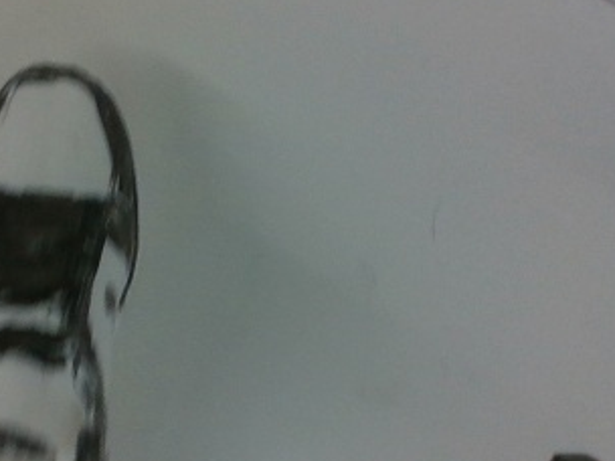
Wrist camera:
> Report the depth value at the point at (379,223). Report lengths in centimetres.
31.7 cm.
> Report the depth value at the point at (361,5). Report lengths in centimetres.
33.2 cm.
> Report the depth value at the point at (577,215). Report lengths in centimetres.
33.0 cm.
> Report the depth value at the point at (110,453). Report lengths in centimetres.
28.4 cm.
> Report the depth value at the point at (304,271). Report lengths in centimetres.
30.8 cm.
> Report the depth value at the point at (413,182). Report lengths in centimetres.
32.2 cm.
